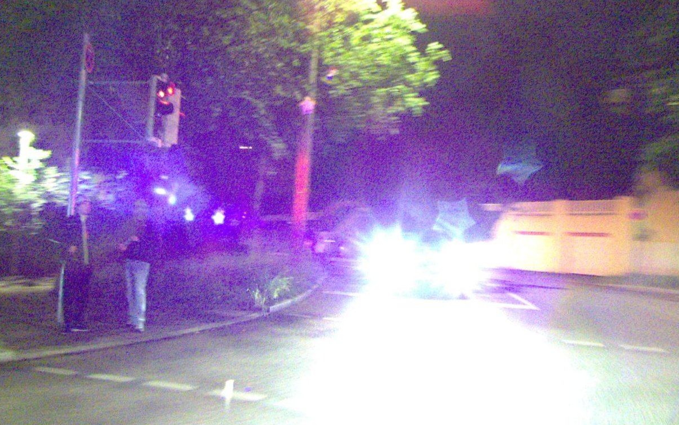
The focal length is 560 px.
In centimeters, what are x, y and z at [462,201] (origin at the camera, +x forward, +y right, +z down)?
(3578, 756, -64)

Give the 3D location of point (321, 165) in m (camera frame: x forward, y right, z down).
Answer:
(49.14, -1.70, -3.97)

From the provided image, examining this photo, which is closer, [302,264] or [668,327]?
[668,327]

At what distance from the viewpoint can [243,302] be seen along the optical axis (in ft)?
31.0

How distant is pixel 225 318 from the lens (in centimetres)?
843

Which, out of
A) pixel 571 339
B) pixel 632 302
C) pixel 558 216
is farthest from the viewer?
pixel 558 216

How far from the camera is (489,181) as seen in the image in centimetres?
3778

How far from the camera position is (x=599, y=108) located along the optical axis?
34.6m

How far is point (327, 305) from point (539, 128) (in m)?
28.4

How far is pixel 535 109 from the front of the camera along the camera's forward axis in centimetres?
3286

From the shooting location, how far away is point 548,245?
102ft

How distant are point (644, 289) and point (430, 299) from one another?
26.3 feet

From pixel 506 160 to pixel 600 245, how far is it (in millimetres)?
9523

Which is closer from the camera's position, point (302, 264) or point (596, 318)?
point (596, 318)

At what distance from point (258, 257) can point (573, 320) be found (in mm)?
9622

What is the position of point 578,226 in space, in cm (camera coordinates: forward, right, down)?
(2991, 1212, 71)

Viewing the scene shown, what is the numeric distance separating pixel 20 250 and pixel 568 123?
94.3 feet

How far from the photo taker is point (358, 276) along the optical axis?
614 inches

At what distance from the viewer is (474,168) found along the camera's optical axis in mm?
36819

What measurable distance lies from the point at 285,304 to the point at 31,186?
11002 mm

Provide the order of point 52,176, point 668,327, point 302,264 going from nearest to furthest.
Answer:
point 668,327, point 302,264, point 52,176

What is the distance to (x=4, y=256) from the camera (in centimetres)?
1588

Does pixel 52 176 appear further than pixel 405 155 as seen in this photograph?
No
